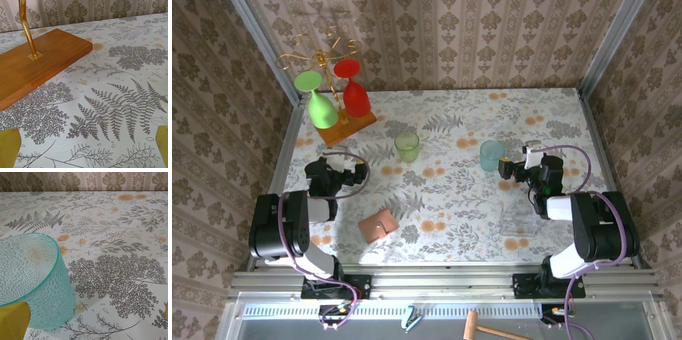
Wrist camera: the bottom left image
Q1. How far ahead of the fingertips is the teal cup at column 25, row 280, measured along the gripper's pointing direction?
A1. In the gripper's forward direction, the gap from the tips to the teal cup at column 25, row 280 measures 6.7 centimetres.

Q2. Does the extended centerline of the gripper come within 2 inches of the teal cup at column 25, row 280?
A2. No.

